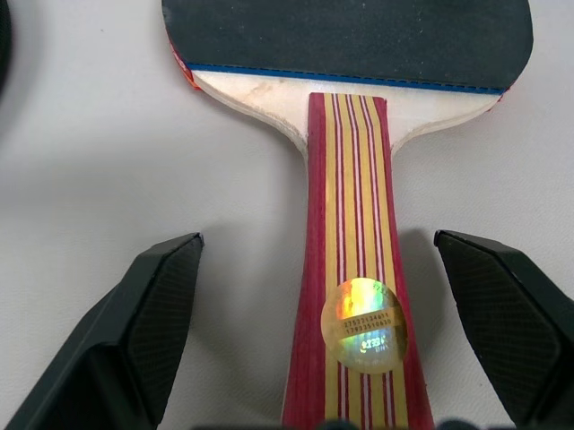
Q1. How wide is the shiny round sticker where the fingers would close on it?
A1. 1.9 cm

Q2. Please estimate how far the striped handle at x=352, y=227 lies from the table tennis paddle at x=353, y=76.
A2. 5.8 cm

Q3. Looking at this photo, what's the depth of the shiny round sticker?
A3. 7.7 cm

